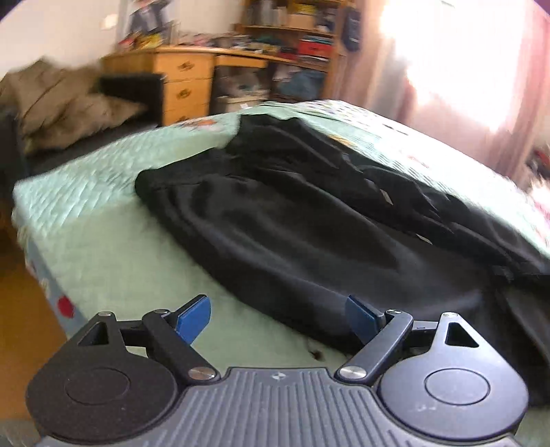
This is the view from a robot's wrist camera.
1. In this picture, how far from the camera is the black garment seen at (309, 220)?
Approximately 27.3 centimeters.
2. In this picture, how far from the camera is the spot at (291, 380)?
Approximately 5.9 centimeters.
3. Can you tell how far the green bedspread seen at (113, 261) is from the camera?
Approximately 19.5 centimeters.
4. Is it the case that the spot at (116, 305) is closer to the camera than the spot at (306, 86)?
Yes.
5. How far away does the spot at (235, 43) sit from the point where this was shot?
Approximately 166.0 centimeters.
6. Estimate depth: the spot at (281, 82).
Approximately 200.4 centimeters.
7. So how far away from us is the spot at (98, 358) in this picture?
Approximately 5.8 centimeters.
